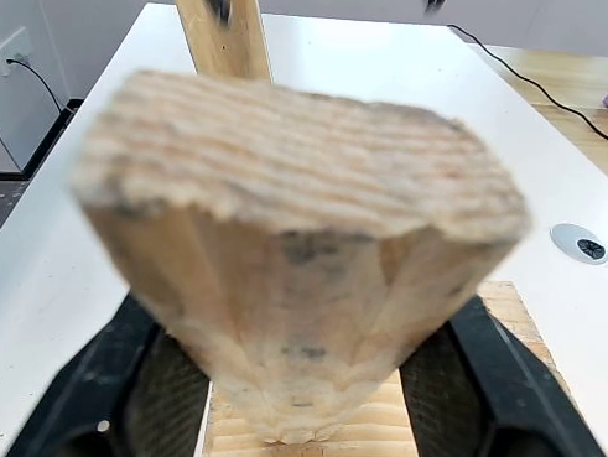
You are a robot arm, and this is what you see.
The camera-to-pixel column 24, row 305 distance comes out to 28.3cm.
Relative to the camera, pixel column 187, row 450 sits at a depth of 6.8cm.
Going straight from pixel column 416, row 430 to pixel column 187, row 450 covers 4.3cm.
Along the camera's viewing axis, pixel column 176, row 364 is 6.3cm out.
